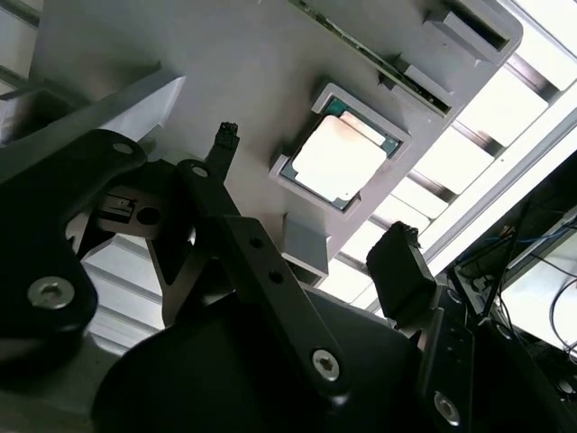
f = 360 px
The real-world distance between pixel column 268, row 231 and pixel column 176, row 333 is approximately 184 mm.
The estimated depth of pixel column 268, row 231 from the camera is 248 mm.
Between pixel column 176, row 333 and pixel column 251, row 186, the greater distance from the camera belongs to pixel column 251, row 186.
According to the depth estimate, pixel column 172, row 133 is 215 mm from the camera.
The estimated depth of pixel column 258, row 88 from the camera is 199 mm.
